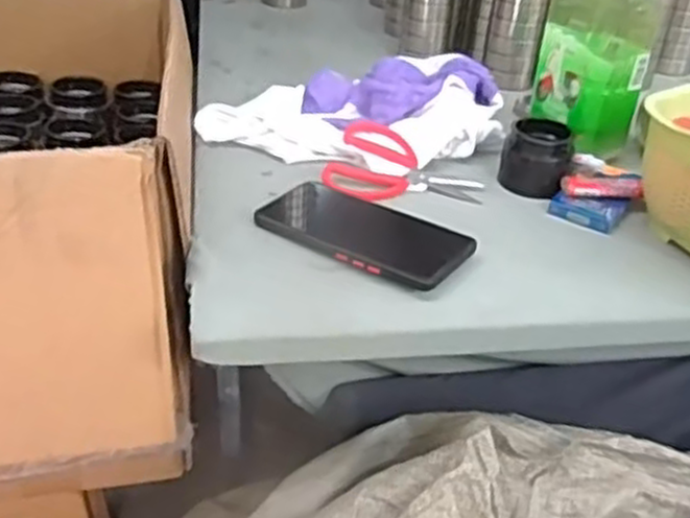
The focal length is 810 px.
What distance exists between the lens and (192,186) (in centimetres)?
68.0

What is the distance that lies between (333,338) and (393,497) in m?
0.117

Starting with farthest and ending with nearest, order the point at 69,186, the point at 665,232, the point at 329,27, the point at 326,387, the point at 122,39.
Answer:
1. the point at 329,27
2. the point at 122,39
3. the point at 326,387
4. the point at 665,232
5. the point at 69,186

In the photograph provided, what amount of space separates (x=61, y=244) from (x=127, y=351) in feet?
0.277

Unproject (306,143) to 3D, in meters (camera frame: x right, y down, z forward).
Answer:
(-0.035, -0.104, 0.730)

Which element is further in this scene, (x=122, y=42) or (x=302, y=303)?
(x=122, y=42)

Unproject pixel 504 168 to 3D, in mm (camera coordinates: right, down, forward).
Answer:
(142, -80, 717)

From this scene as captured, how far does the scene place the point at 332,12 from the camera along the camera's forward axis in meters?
1.078

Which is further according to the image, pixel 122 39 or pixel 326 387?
pixel 122 39

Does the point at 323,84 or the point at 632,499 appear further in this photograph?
the point at 323,84

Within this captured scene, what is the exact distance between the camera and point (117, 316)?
555 mm

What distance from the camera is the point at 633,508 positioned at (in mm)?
547

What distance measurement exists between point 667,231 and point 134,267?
1.356ft

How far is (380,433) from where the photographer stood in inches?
24.40

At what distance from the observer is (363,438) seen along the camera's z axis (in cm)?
61.8

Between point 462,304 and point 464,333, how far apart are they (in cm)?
2.4

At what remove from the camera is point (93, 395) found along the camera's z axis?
565 millimetres

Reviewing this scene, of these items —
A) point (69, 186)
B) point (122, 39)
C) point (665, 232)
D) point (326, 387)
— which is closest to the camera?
point (69, 186)

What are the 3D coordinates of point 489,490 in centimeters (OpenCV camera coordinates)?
(9.0, 14.5, 50.6)

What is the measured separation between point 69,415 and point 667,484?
417 millimetres

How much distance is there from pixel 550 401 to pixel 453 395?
9.6 centimetres

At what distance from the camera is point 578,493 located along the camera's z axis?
21.53 inches

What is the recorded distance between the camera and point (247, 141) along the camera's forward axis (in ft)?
2.417
